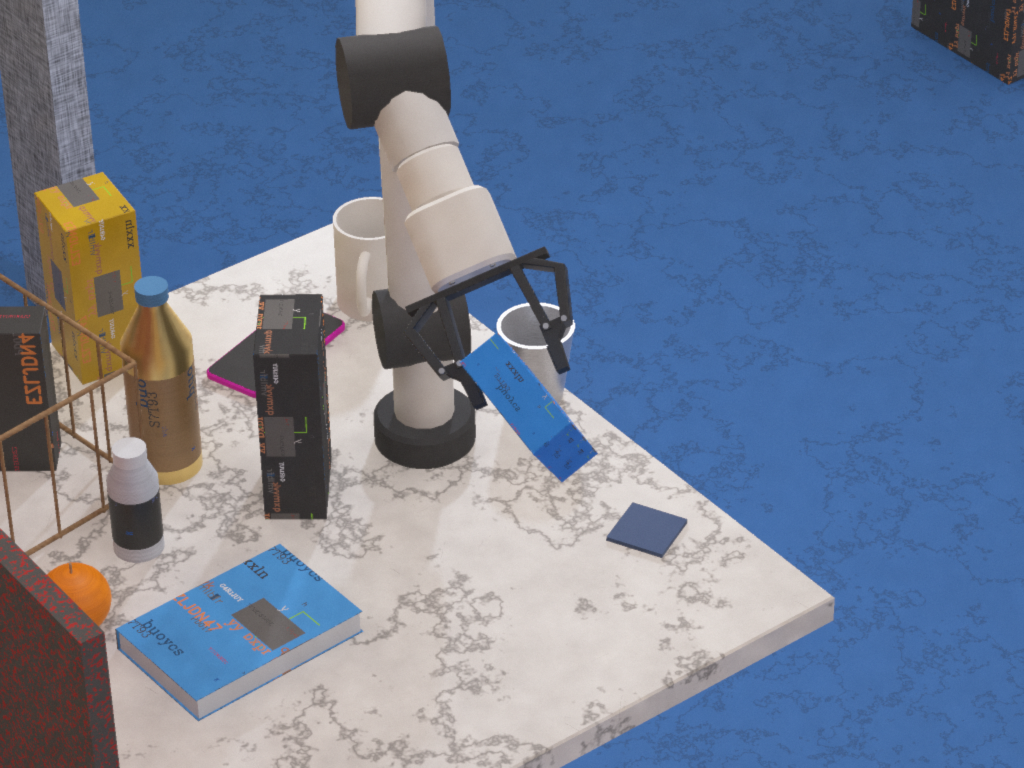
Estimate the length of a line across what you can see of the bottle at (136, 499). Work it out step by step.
Actual span ≈ 4.5 cm
Edge pixels: (108, 502), (159, 497)
Span in pixels = √((159 − 108)² + (502 − 497)²) = 51 px
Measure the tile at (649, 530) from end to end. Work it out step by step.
Actual span ≈ 5.6 cm
Edge pixels: (618, 521), (675, 539)
Span in pixels = √((675 − 618)² + (539 − 521)²) = 60 px
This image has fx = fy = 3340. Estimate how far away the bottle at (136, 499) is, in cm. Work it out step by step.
Depth = focal length × actual span / span in pixels = 3340 × 4.5 / 51 = 294.7 cm
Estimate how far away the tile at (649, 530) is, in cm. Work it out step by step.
Depth = focal length × actual span / span in pixels = 3340 × 5.6 / 60 = 311.7 cm
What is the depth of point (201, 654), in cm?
284.9
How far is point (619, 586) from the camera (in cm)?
295.0
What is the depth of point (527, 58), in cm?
513.2
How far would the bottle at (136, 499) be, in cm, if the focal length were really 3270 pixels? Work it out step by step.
Depth = focal length × actual span / span in pixels = 3270 × 4.5 / 51 = 288.5 cm
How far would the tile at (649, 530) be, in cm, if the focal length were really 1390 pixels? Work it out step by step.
Depth = focal length × actual span / span in pixels = 1390 × 5.6 / 60 = 129.7 cm
